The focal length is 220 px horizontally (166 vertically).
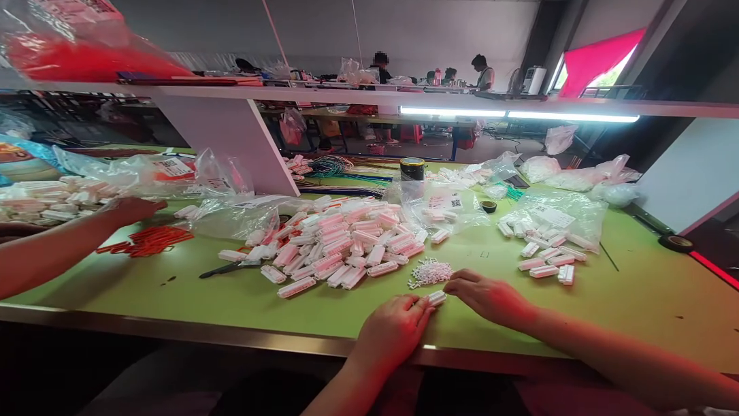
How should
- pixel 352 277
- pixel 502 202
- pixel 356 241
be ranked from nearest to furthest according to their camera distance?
pixel 352 277, pixel 356 241, pixel 502 202

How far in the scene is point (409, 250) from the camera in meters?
0.445

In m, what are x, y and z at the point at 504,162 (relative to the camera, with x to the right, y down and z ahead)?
(0.428, -0.195, 0.643)

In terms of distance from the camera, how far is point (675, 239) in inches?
13.88

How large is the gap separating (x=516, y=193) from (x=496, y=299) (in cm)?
54.7

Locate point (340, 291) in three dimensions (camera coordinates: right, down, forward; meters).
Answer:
(-0.048, 0.196, 0.403)

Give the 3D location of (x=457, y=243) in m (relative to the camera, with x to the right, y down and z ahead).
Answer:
(0.202, 0.110, 0.476)

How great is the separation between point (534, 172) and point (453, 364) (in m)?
0.827

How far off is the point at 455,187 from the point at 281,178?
521 mm

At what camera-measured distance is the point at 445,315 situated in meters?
0.313

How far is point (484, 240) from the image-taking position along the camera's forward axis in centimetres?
47.0

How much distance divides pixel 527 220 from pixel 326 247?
0.458m

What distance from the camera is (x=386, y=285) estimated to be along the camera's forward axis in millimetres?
397

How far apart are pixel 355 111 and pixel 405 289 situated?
2.540m

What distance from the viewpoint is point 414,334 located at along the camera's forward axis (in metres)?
0.269

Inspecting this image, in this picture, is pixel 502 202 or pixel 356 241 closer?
pixel 356 241

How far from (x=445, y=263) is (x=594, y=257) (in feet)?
1.090

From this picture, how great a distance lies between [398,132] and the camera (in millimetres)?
3702

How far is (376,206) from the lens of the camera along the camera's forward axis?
1.696 ft

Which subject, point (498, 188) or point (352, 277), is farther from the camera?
point (498, 188)

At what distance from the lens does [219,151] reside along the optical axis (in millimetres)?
706

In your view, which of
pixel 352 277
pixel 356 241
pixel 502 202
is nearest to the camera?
pixel 352 277

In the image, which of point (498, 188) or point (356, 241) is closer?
point (356, 241)
